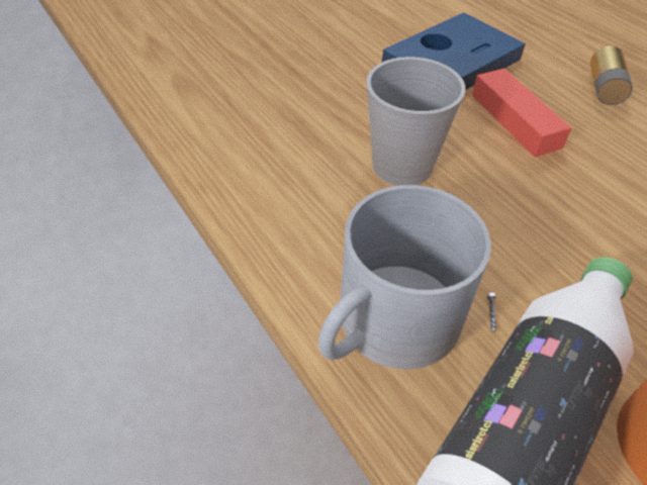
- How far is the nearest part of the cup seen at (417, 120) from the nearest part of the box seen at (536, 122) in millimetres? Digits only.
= 88
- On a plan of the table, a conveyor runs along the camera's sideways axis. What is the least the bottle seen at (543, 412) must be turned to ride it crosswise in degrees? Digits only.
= 36
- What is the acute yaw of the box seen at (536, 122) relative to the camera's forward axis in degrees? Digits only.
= 24
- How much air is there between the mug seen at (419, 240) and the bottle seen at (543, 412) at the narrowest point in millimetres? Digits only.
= 29
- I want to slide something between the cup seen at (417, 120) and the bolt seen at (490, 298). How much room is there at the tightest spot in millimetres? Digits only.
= 126
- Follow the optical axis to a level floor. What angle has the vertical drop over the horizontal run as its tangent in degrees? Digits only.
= 49
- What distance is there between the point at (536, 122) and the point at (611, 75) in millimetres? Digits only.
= 117
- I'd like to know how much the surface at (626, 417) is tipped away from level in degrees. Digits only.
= 89
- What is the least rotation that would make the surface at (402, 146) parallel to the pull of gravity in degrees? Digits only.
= 8
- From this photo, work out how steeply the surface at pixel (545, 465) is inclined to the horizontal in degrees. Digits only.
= 25
